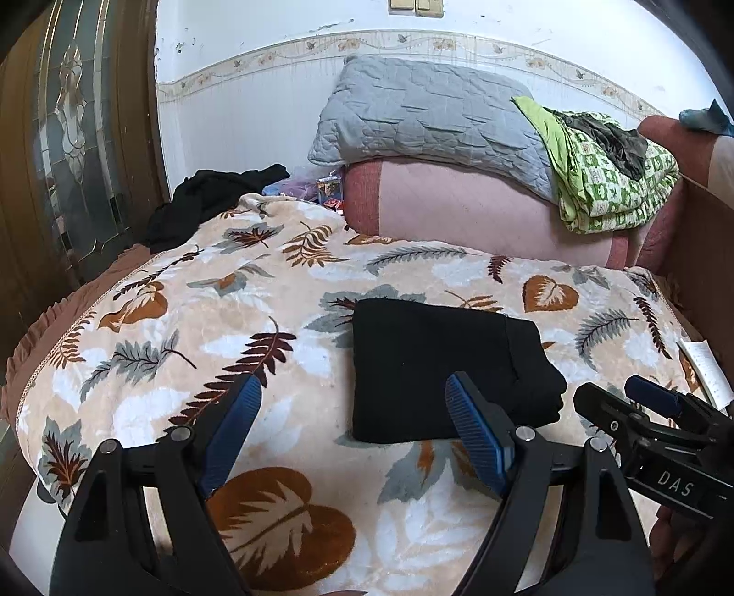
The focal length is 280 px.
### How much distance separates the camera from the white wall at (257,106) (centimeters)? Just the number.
78.8

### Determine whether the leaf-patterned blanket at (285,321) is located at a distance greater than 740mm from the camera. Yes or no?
no

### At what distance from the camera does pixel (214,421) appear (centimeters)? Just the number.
7.6

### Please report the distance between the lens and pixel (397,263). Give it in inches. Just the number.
19.5

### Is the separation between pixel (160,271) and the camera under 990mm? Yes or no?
yes

